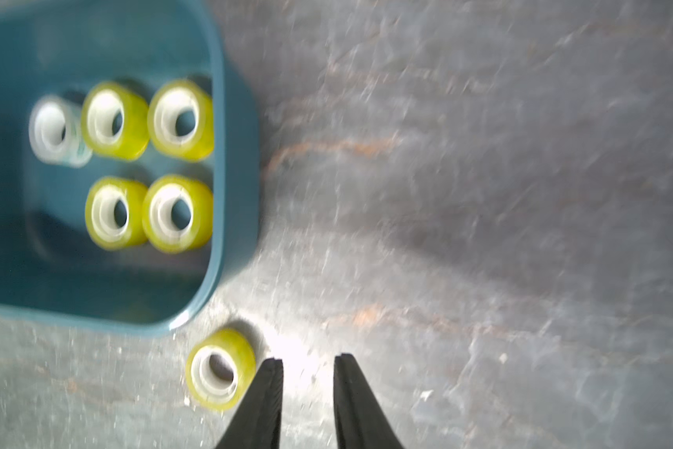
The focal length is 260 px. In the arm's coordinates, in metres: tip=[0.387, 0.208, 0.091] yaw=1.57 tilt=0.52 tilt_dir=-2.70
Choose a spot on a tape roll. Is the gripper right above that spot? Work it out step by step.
Tape roll: pixel (116, 138)
Going straight down, the gripper lands at: (339, 313)
Gap right in the image ~ -0.162 m
Gap up in the image ~ 0.113 m
Image right, in the arm's axes = (cos(yaw), sin(yaw)) = (cos(1.57), sin(1.57)) = (0.001, 1.000)
Image up, in the arm's axes = (-sin(yaw), cos(yaw)) = (-1.000, 0.001)
Move = gap right * image right + gap up * image up = -0.162 * (0.001, 1.000) + 0.113 * (-1.000, 0.001) = (-0.113, -0.162) m
New position = tip + move = (0.387, 0.208) + (-0.113, -0.162) = (0.274, 0.046) m
Distance to move = sqrt((-0.113)**2 + (-0.162)**2) = 0.198 m
Lined up (within 0.02 m)? 0.198 >= 0.02, so no
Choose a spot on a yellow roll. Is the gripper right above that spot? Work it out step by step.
Yellow roll: pixel (113, 190)
Going straight down, the gripper lands at: (339, 313)
Gap right in the image ~ -0.167 m
Gap up in the image ~ 0.078 m
Image right, in the arm's axes = (cos(yaw), sin(yaw)) = (cos(1.57), sin(1.57)) = (0.001, 1.000)
Image up, in the arm's axes = (-sin(yaw), cos(yaw)) = (-1.000, 0.001)
Move = gap right * image right + gap up * image up = -0.167 * (0.001, 1.000) + 0.078 * (-1.000, 0.001) = (-0.078, -0.167) m
New position = tip + move = (0.387, 0.208) + (-0.078, -0.167) = (0.309, 0.041) m
Distance to move = sqrt((-0.078)**2 + (-0.167)**2) = 0.184 m
Lined up (within 0.02 m)? 0.184 >= 0.02, so no
